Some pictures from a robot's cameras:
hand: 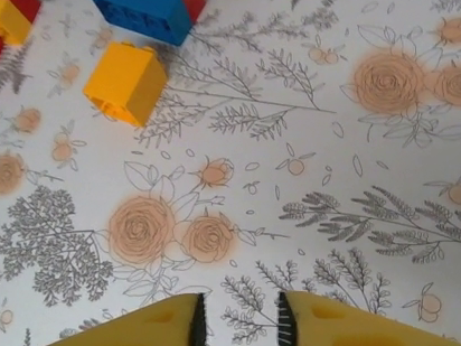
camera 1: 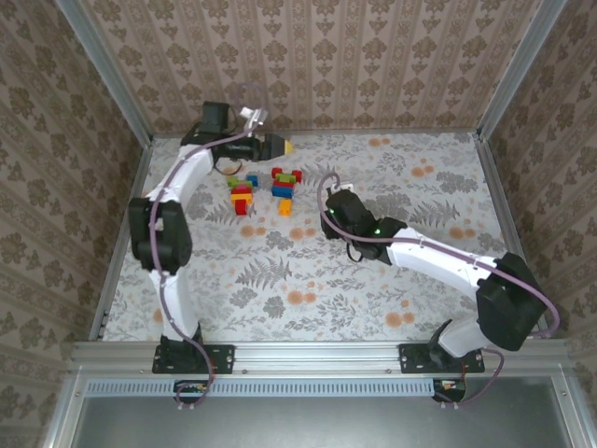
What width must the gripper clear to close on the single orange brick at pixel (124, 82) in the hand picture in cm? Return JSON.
{"value_cm": 4.2}
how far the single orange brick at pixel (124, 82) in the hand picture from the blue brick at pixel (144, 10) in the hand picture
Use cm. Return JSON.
{"value_cm": 5.1}
